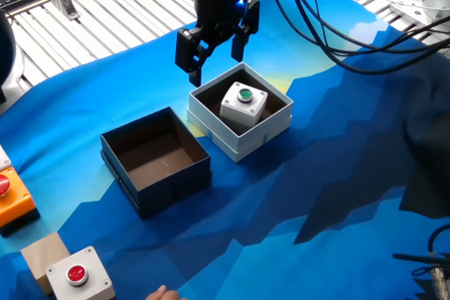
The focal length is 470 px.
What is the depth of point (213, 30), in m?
0.660
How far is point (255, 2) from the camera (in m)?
0.685
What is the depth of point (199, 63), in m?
0.684
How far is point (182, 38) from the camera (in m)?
0.645
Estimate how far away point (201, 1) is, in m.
0.622
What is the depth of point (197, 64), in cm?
68.2
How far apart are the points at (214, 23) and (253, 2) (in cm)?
8.0
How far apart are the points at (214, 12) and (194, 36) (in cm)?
4.2
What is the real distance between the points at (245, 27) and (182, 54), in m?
0.122
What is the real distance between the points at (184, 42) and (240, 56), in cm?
13.6
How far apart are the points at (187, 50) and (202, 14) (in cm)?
5.2
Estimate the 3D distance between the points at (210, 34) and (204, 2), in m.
0.053
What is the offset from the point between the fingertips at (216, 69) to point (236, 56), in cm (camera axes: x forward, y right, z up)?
1.6, 3.2, 2.5
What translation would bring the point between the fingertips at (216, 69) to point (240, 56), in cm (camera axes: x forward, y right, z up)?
0.8, 3.8, 2.3
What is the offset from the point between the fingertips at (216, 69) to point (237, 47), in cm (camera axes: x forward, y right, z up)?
0.2, 3.2, 3.6
